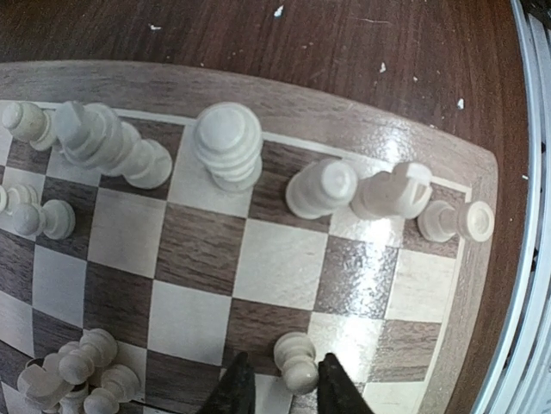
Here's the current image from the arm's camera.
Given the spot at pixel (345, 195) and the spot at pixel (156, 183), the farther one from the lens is the spot at pixel (156, 183).
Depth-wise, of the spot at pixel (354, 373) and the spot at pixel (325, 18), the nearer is the spot at pixel (354, 373).
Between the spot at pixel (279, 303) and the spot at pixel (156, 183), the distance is six centimetres.
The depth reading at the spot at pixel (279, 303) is ten centimetres.
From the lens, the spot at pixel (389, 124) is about eleven centimetres away.
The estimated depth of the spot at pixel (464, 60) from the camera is fourteen centimetres.
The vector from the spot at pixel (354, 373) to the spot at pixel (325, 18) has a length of eighteen centimetres.
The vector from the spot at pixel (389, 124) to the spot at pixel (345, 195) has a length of six centimetres.
